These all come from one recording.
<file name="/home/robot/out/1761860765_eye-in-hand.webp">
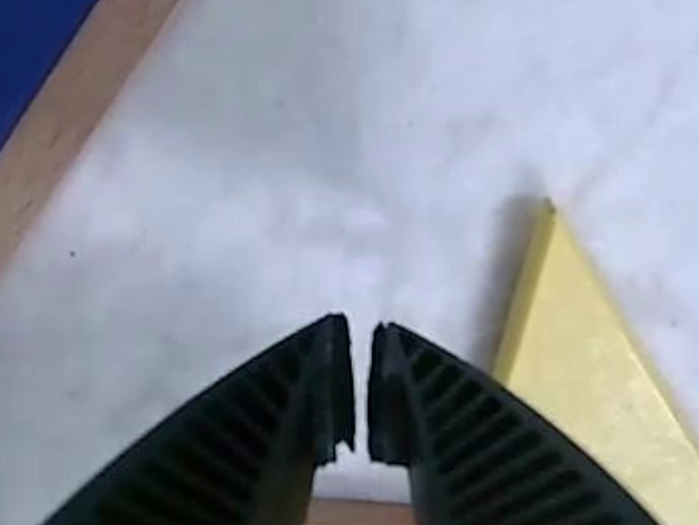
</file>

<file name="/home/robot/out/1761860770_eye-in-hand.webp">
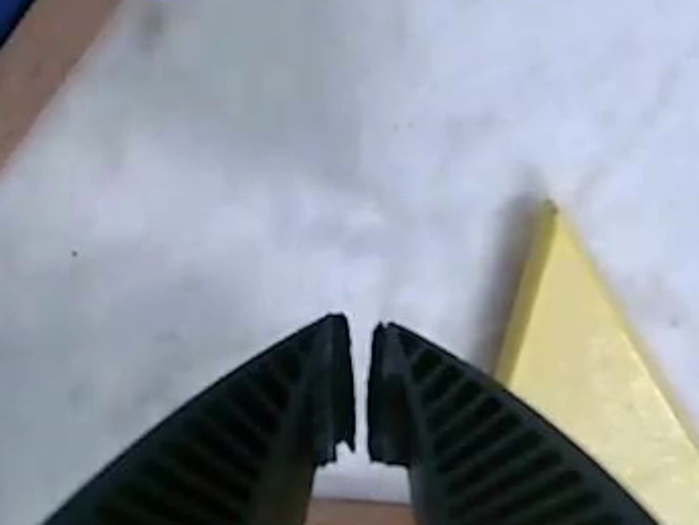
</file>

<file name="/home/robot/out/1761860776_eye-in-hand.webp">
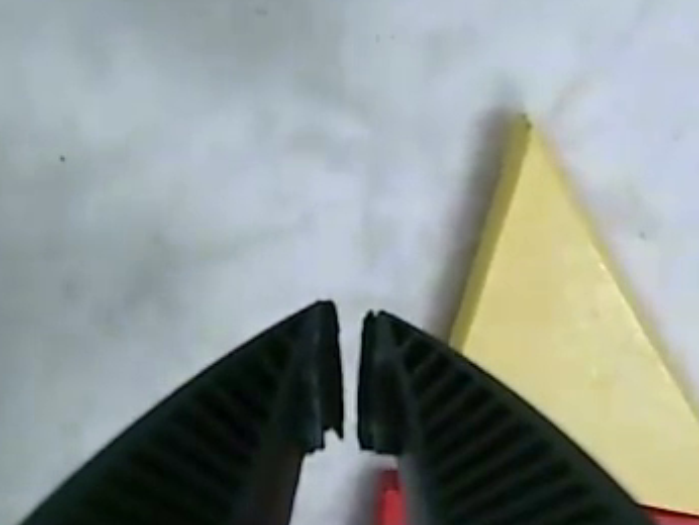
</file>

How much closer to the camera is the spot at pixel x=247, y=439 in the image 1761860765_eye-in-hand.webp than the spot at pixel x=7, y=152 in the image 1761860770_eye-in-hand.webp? 3.5 cm
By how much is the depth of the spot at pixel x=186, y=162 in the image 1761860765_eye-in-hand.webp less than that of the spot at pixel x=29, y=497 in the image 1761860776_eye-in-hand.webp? 4.4 cm
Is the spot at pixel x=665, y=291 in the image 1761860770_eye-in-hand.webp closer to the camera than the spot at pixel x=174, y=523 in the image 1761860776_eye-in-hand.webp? No
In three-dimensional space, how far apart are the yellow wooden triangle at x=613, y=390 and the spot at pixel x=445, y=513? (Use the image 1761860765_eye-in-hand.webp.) Approximately 6.1 cm
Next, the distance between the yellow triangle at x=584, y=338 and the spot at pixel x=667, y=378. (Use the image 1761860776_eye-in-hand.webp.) Approximately 1.7 cm
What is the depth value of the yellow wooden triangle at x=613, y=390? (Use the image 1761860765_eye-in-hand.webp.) Approximately 14.4 cm
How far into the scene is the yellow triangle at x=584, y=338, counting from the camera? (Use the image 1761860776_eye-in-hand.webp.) Approximately 15.4 cm
